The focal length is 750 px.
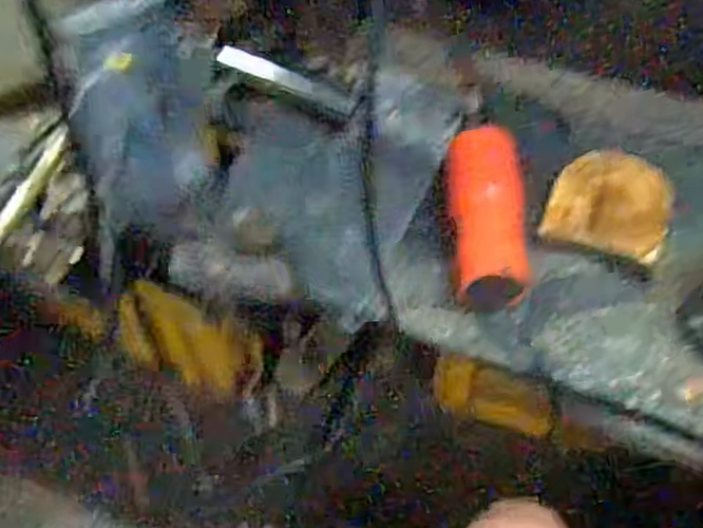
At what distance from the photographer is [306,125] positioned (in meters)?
0.581

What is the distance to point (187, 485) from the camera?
0.531 m

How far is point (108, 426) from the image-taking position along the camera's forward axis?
538mm

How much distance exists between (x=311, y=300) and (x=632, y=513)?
0.861ft

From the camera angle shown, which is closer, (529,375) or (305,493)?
(529,375)

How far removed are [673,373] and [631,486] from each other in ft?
0.243

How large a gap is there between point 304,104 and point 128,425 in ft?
0.903

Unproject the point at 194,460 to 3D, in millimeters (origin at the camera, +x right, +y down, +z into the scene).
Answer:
(-113, 141, 536)

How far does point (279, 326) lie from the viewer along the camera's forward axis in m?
0.562

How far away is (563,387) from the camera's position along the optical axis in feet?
1.442

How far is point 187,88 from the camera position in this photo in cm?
56.6

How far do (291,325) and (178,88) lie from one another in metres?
0.199

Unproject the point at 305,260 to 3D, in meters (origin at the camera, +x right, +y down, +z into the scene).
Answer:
(-0.035, -0.003, 0.566)

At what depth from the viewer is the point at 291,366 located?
56.1 cm

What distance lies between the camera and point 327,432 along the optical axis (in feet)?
1.826

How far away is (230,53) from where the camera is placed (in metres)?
0.582

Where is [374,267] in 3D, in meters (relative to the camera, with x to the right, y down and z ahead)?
(0.017, 0.003, 0.570)

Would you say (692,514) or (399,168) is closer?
(692,514)

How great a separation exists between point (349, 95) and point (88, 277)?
0.804 ft

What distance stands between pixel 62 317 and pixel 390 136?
0.281 metres

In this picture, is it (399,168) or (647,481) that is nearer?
(647,481)
